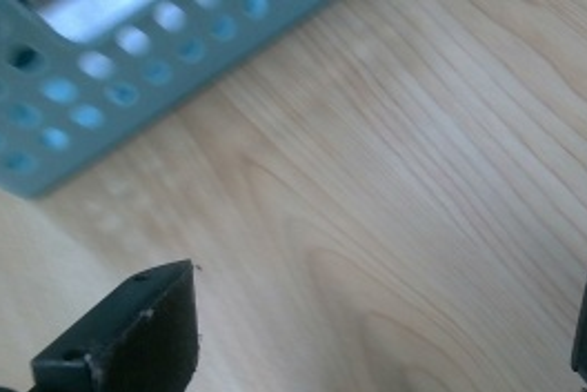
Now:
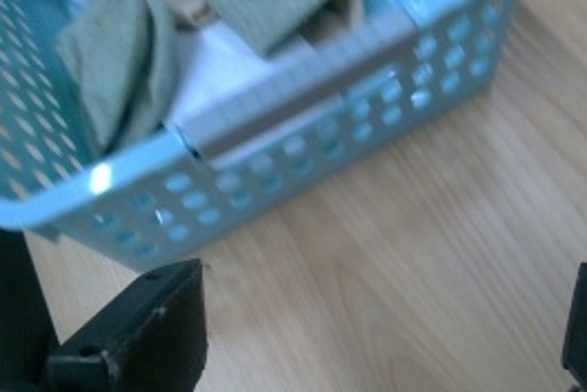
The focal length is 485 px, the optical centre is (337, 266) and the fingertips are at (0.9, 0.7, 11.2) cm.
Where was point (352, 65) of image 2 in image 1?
out of view
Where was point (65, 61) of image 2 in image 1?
out of view
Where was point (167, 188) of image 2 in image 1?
[10, 64]
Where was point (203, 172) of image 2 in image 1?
[57, 44]
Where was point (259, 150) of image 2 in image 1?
[120, 17]
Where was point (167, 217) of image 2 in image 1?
[28, 112]
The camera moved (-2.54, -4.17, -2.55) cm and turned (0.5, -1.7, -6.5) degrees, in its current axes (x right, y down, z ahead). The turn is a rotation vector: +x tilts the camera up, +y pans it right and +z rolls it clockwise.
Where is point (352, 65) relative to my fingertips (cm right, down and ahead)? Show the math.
Match in image 1: out of view, so can't triangulate
Depth by eye ~ 14.9 cm
Right of the camera = (x - centre x) * depth / focal length = (352 - 337) * 14.9 / 485 = 0.5 cm
Down from the camera = (y - centre y) * depth / focal length = (65 - 266) * 14.9 / 485 = -6.2 cm
Offset = (right, down, depth) - fingertips = (0.5, -6.2, 14.9) - (0.9, 0.7, 11.2) = (-0.4, -6.9, 3.7) cm
Between the fingers? no
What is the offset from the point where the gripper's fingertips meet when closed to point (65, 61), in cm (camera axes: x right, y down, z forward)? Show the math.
Match in image 1: out of view, so can't triangulate
Depth by eye ~ 23.9 cm
Right of the camera = (x - centre x) * depth / focal length = (65 - 337) * 23.9 / 485 = -13.4 cm
Down from the camera = (y - centre y) * depth / focal length = (61 - 266) * 23.9 / 485 = -10.1 cm
Offset = (right, down, depth) - fingertips = (-13.4, -10.1, 23.9) - (0.9, 0.7, 11.2) = (-14.3, -10.8, 12.7) cm
Between the fingers? no
